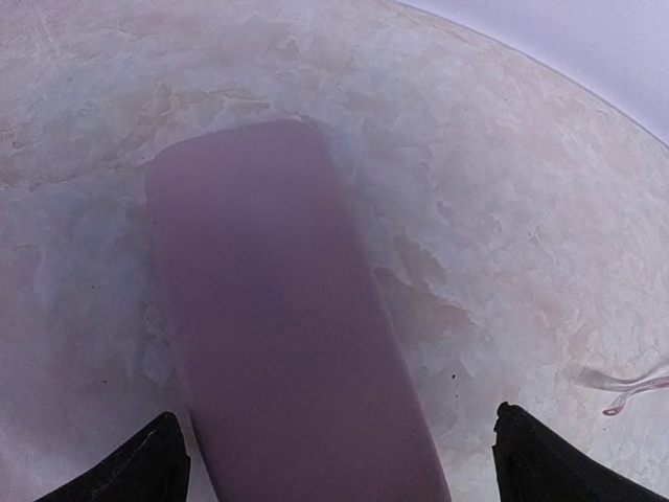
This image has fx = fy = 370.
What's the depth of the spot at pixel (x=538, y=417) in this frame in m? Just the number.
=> 0.141
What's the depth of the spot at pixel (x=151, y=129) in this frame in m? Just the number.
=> 0.158
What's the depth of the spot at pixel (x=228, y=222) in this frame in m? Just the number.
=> 0.141
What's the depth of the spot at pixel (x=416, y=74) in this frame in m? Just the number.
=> 0.202
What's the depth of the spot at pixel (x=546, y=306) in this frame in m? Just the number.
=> 0.161
